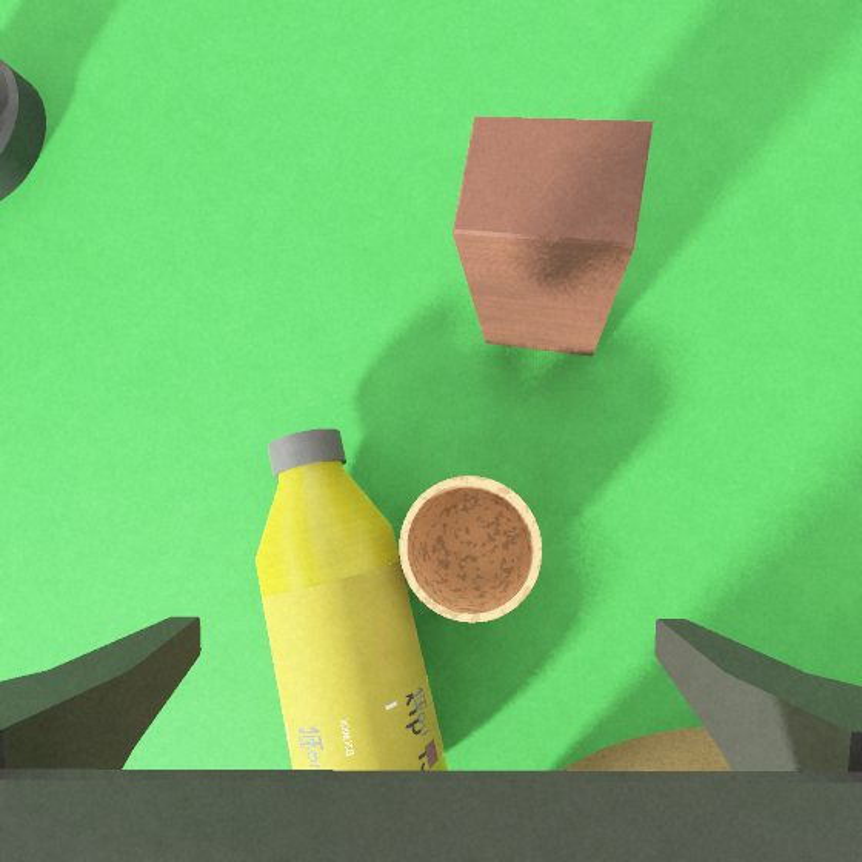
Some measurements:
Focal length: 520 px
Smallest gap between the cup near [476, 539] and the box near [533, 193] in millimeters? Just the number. 61
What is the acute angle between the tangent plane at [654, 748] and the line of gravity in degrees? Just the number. 0
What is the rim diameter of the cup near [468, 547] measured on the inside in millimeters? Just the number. 45
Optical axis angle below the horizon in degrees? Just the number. 76
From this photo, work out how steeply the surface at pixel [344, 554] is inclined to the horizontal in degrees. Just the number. 34
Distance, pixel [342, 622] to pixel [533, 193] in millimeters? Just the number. 146
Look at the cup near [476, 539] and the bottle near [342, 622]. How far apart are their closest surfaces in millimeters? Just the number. 5
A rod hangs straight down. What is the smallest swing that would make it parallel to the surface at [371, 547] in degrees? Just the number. 32
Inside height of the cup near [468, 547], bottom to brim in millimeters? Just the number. 34
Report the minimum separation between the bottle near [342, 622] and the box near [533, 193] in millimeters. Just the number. 72
